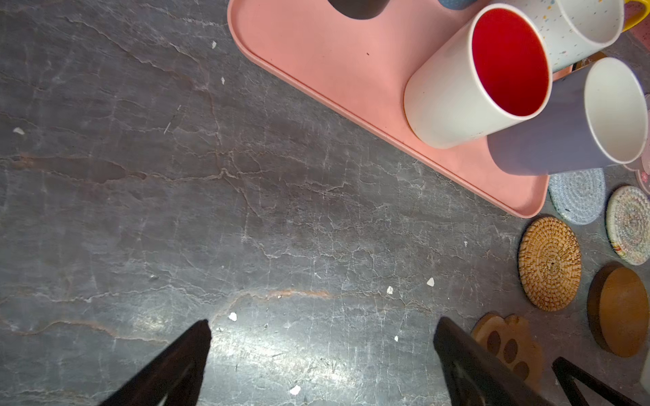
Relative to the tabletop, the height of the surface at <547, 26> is 8.8 cm.
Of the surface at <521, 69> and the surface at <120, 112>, the surface at <521, 69> is higher.
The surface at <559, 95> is 7.4 cm above the tabletop.
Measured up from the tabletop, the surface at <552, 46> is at 8.4 cm.
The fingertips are 10.9 cm off the tabletop.
